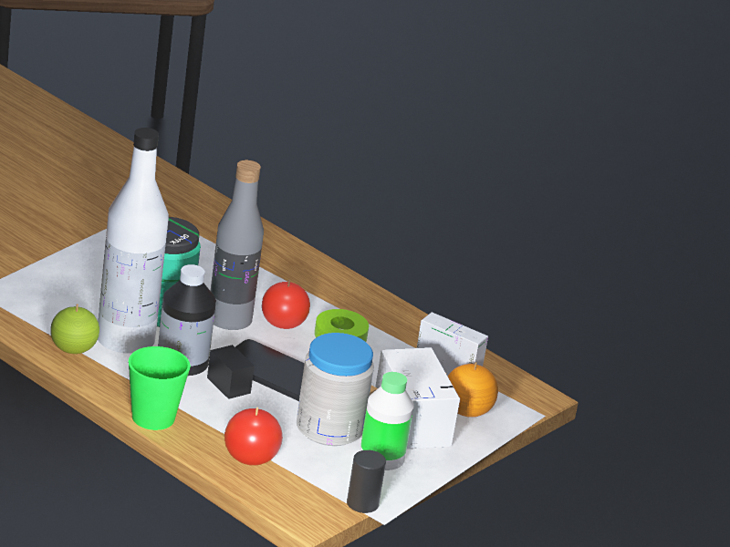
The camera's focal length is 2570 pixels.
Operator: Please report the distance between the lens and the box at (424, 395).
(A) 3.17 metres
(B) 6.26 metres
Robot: (A)
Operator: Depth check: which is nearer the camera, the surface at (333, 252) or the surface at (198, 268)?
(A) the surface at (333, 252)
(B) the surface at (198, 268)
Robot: (B)
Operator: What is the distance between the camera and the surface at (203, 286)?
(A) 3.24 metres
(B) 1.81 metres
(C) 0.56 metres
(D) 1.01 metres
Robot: (A)
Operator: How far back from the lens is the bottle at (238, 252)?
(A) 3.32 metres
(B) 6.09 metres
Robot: (A)
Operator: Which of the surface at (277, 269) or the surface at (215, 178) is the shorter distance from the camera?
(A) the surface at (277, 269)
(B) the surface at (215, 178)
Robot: (A)
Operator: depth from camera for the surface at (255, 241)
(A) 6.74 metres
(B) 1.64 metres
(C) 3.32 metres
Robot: (C)
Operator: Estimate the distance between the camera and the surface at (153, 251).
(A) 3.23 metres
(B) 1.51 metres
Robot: (A)
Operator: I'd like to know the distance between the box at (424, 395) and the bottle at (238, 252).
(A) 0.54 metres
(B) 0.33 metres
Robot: (B)
